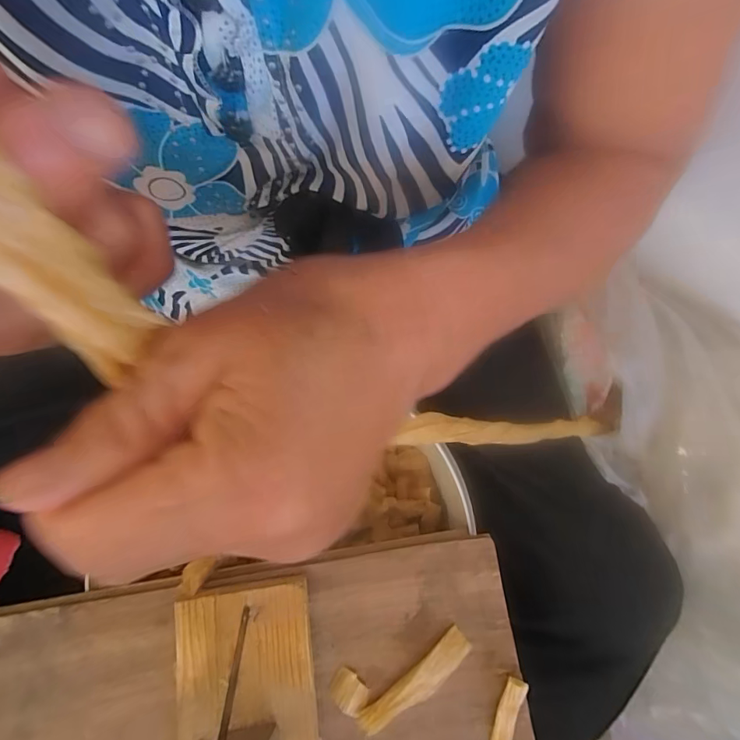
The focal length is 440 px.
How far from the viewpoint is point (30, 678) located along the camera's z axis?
0.985ft

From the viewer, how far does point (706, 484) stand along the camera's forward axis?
342mm

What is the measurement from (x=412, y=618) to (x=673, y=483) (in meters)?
0.230

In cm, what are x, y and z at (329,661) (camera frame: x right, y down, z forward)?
(-2.8, 20.5, 30.8)

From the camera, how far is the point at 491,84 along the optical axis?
0.557 ft

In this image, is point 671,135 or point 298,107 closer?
point 298,107

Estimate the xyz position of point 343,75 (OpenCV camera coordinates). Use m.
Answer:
(-0.010, -0.109, 0.163)

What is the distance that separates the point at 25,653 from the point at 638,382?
0.474m

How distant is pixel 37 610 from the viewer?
0.308 metres

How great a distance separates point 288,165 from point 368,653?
0.315 meters

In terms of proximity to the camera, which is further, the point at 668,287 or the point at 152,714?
the point at 668,287

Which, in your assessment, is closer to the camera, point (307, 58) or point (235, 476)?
point (235, 476)

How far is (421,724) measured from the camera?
0.996 feet

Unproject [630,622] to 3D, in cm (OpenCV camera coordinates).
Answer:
(19.9, 19.3, 33.6)

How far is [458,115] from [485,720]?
1.227ft

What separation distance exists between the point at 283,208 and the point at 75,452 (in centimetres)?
16.4

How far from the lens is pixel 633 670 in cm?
35.3

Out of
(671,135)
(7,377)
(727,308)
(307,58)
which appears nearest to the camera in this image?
(307,58)

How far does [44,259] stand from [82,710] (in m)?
0.359

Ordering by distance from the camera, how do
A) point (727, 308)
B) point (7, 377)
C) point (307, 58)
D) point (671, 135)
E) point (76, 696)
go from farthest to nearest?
point (727, 308) → point (7, 377) → point (76, 696) → point (671, 135) → point (307, 58)

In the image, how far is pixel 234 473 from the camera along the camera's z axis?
0.288 ft

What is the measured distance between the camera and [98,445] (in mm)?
98

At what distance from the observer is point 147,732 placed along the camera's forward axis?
0.297 metres
